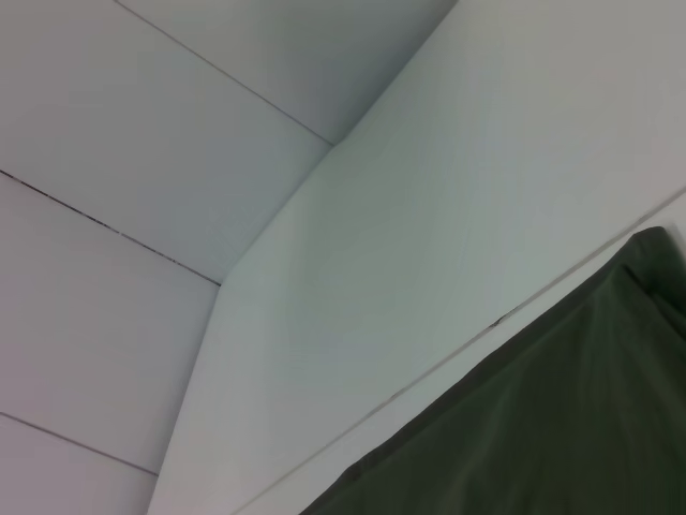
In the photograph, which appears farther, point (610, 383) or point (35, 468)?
point (35, 468)

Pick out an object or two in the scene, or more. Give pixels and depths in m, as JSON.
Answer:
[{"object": "counter", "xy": [450, 215], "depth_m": 0.582}]

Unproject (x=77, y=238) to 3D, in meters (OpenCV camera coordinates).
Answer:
(-0.464, -0.036, 1.117)

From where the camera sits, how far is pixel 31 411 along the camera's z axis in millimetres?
921

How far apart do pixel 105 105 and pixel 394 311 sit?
659mm

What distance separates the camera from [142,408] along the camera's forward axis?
40.46 inches

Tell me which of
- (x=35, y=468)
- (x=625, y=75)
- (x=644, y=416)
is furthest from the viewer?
(x=35, y=468)

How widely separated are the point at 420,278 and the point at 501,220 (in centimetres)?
9.8

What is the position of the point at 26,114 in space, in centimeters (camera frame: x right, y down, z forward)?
(-50.0, -22.5, 101.4)

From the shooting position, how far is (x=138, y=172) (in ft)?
3.57

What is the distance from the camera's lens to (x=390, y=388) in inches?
20.36

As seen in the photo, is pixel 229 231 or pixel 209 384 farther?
pixel 229 231

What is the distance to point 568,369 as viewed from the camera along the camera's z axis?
358 mm

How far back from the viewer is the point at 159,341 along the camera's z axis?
3.649ft

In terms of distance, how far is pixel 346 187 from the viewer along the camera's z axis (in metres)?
0.90

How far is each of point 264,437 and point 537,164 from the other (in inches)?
15.85

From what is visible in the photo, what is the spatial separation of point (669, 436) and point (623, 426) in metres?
0.02

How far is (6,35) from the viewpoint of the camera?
933 mm
